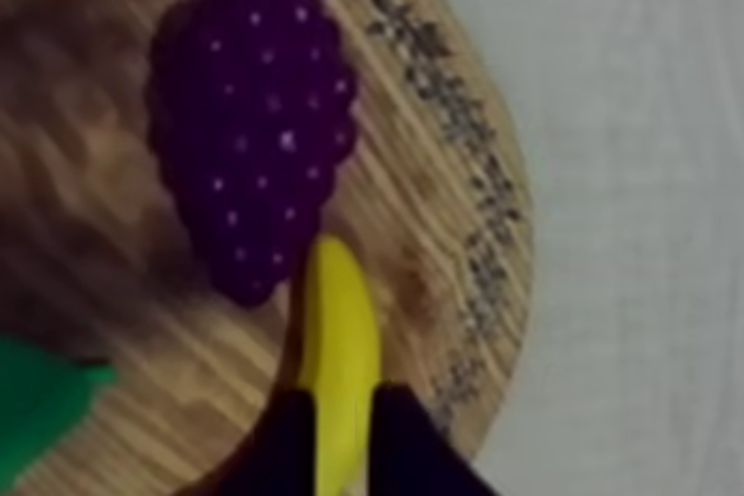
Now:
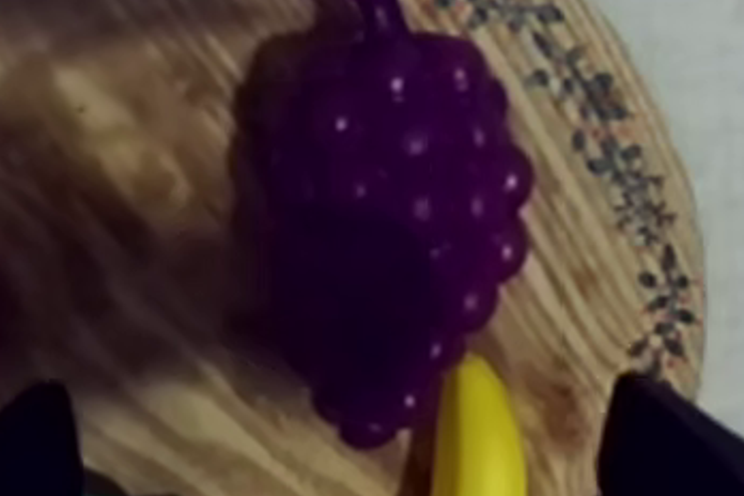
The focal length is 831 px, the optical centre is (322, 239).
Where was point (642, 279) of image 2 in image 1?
[471, 182]
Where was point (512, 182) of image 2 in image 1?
[341, 86]
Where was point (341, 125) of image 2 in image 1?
[215, 47]
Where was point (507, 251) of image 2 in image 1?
[340, 137]
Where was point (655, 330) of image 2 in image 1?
[486, 225]
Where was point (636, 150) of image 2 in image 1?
[458, 80]
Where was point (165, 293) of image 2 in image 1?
[98, 192]
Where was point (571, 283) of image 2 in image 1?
[412, 186]
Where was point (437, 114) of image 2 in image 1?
[283, 41]
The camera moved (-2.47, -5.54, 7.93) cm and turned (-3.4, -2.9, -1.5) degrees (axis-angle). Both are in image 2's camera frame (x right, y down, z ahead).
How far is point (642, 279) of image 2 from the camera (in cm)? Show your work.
In image 1: (471, 182)
Lens distortion: too large to triangulate
Estimated depth ≈ 26.3 cm
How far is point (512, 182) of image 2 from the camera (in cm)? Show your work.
In image 1: (341, 86)
Lens distortion: small
Without the rotation = (341, 86) rotated by (3.4, 2.9, 1.5) degrees = (388, 35)
Parallax in y = 35 - 182 = -147 px
Pixels from centre = 35 - 239 = -204 px
Depth = (focal length * move down - pixels from centre * move ahead) / parallax = (831 * (-5.54) - (-204) * 7.93) / (-147) = (-4603.74 - (-1617.72)) / (-147) = -2986.02 / (-147) = 20.3 cm
